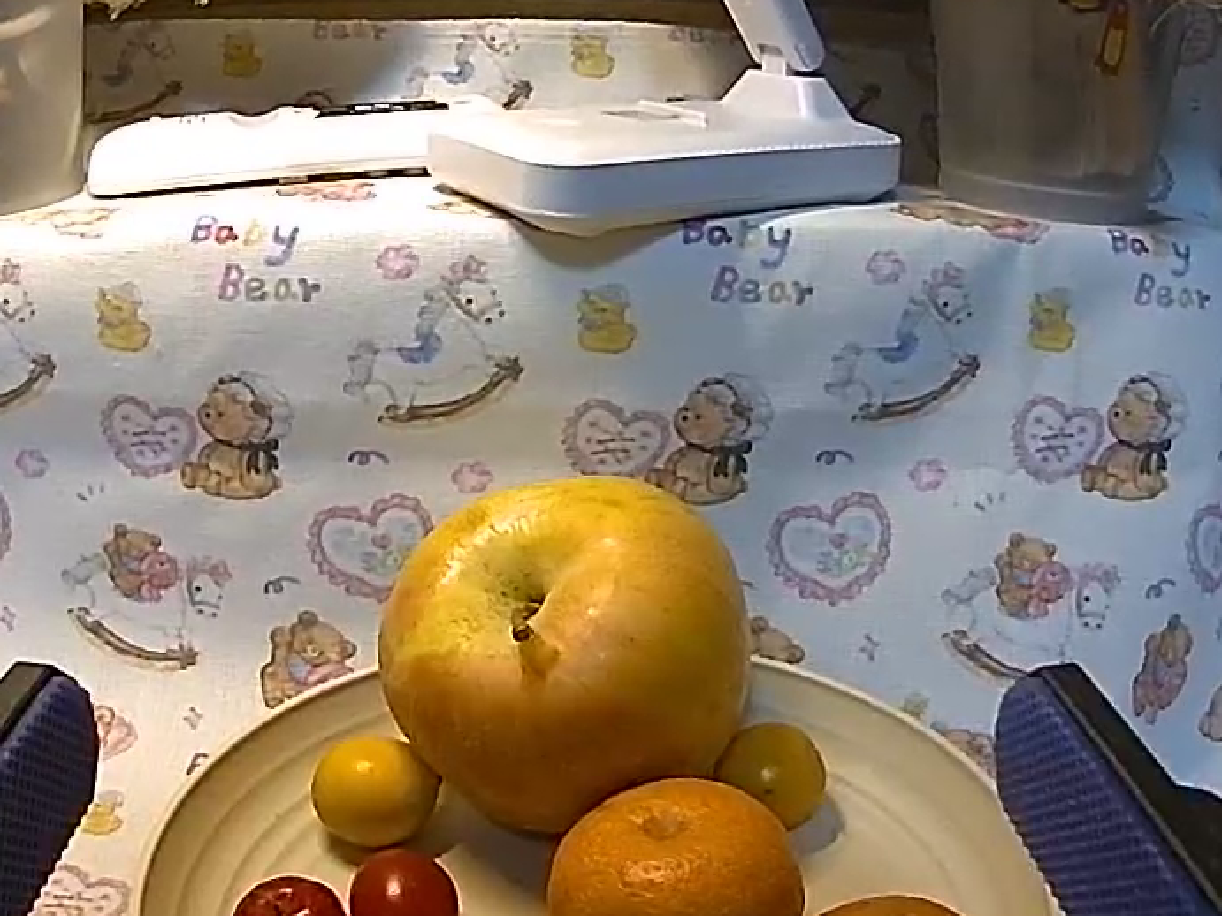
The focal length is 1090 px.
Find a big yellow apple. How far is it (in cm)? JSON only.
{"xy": [563, 635], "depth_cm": 21.8}
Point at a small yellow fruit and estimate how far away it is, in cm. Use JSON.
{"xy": [375, 787], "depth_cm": 23.8}
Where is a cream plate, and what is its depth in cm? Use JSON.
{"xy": [916, 819], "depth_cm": 23.9}
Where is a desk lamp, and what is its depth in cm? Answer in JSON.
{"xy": [779, 140], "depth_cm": 29.7}
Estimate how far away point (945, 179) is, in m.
0.34
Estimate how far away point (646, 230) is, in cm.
28.4
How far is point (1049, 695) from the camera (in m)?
0.10
